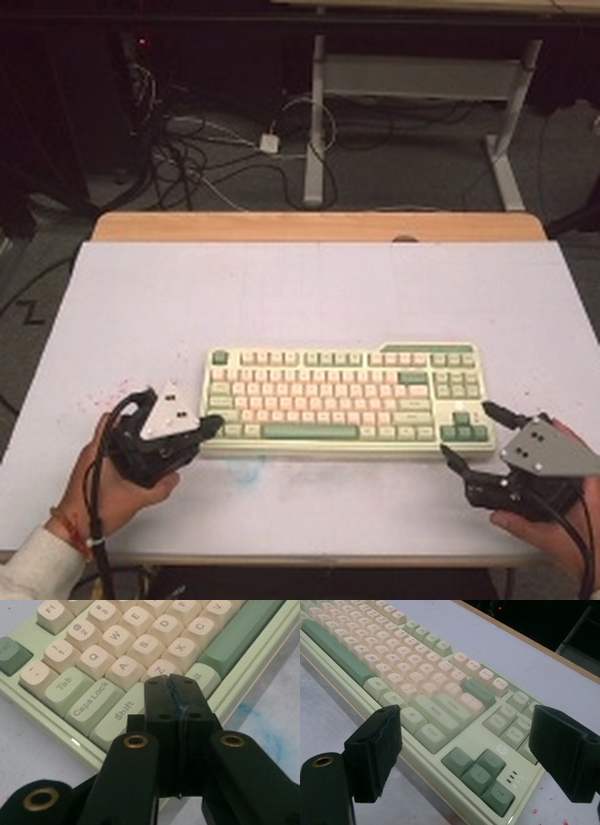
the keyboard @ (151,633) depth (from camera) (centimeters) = 17
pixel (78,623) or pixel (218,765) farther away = pixel (78,623)
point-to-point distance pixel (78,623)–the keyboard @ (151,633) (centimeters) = 4
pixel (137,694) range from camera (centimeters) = 15
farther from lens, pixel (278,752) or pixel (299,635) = pixel (299,635)
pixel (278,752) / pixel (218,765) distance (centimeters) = 10
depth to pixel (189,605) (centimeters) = 17
